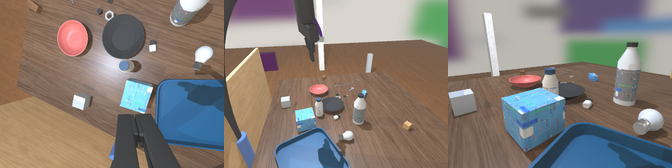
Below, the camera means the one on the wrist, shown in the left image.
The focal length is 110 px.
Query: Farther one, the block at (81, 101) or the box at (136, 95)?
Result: That's the block.
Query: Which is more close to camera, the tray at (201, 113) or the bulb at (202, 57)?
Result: Looks like the bulb.
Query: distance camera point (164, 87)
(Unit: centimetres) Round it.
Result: The camera is 43 centimetres from point (164, 87).
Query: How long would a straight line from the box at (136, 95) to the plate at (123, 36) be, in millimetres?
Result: Around 235 millimetres, point to point.
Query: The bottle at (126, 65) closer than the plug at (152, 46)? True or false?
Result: true
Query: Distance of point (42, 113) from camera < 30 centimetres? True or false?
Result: false
